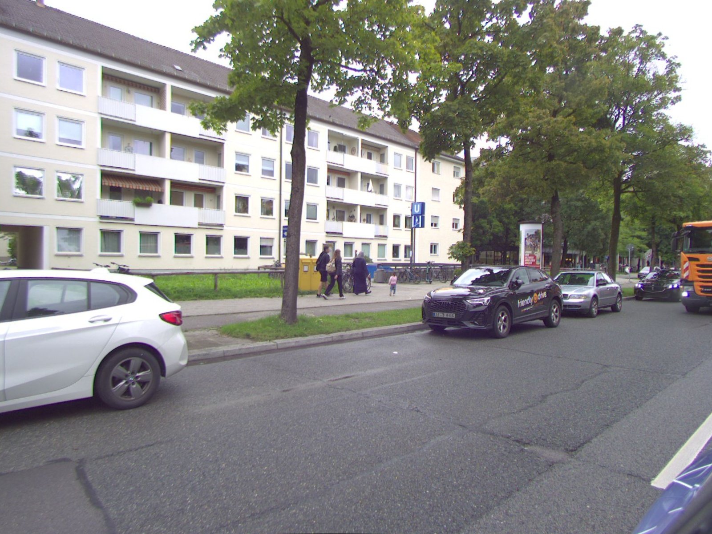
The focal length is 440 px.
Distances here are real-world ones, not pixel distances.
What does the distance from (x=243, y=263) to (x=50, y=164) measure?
1309 centimetres

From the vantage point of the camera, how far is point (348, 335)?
30.3 feet

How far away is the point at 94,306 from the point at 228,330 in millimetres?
4411

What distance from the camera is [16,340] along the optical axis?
152 inches

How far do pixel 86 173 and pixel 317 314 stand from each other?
66.6 feet

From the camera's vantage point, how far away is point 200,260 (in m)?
29.4

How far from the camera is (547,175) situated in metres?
19.7

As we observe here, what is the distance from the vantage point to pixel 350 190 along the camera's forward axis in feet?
129

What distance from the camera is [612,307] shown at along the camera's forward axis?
16.8 m

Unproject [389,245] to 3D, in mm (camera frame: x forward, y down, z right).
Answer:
(43358, -2013, 3251)

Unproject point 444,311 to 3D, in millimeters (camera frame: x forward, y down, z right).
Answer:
(9709, 928, 1903)

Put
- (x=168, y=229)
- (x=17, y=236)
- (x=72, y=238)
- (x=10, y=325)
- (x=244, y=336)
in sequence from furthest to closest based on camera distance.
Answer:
(x=17, y=236) > (x=168, y=229) > (x=72, y=238) > (x=244, y=336) > (x=10, y=325)

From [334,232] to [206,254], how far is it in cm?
1191

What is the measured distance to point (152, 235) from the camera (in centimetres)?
2754

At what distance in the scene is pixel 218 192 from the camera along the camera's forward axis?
31.2 meters

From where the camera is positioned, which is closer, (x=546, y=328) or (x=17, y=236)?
(x=546, y=328)

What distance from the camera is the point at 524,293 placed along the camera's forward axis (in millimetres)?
10137

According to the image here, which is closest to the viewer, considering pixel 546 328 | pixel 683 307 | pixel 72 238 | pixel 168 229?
pixel 546 328

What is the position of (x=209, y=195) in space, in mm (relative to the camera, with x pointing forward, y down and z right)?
(31106, -4940, -10526)

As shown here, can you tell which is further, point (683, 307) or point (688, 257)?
point (683, 307)

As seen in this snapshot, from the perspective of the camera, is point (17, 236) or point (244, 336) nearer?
point (244, 336)

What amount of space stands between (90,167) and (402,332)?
22.7 metres

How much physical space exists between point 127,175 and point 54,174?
4.40 m
